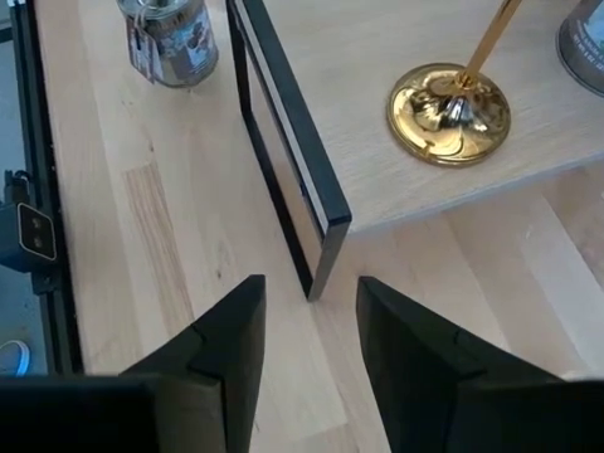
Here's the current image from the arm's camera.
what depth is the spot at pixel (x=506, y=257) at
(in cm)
35.8
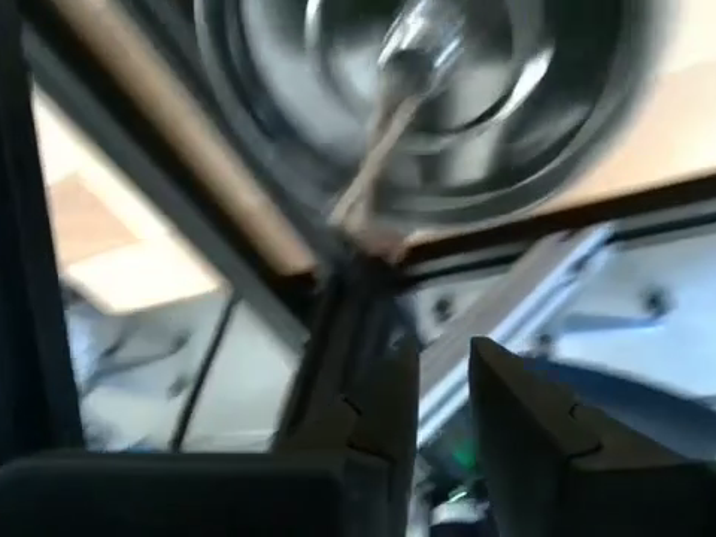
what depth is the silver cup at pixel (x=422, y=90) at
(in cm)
17.7
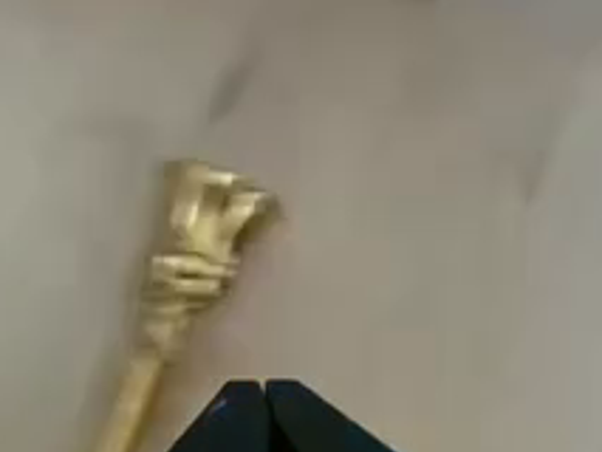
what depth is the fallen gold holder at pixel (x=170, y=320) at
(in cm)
23.5
